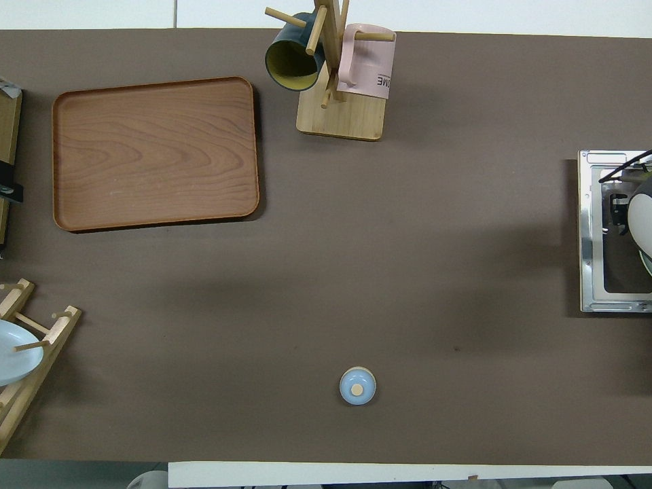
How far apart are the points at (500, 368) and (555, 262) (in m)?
0.217
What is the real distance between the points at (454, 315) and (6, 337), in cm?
77.7
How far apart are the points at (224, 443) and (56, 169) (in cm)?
58.5
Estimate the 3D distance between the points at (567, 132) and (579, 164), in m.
0.077
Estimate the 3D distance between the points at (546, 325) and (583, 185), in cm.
25.9
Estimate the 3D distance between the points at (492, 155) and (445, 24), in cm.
26.7
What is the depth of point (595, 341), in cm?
84.0
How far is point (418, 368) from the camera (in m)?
0.834
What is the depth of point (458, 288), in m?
0.848
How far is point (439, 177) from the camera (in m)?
0.867
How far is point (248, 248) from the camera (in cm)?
84.9
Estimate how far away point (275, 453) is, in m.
0.817
